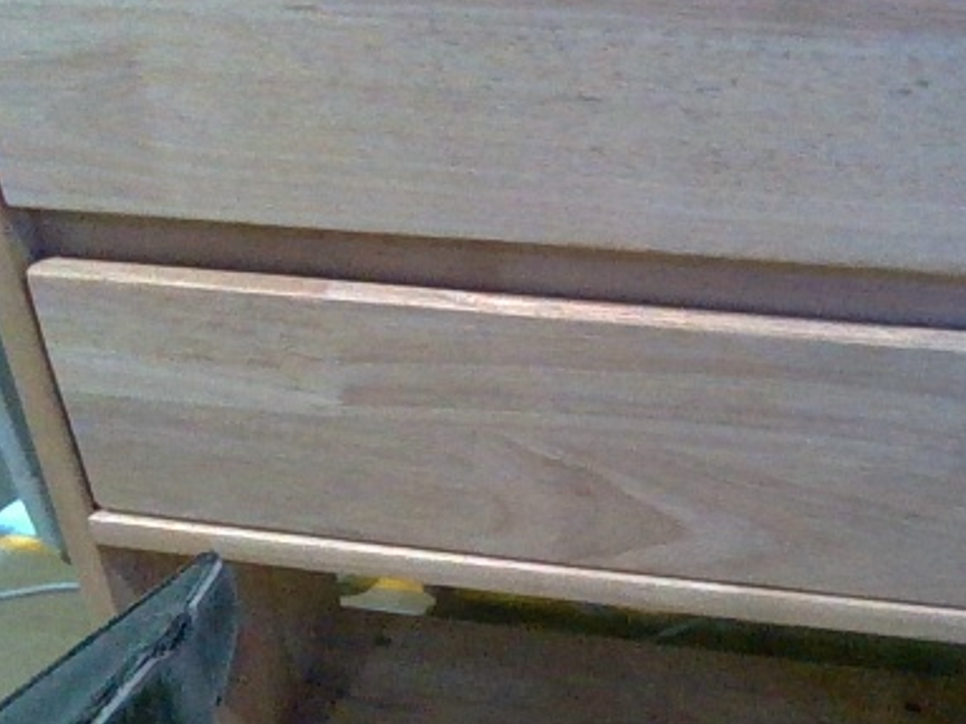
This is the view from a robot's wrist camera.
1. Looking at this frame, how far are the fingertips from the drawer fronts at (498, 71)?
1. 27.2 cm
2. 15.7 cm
1
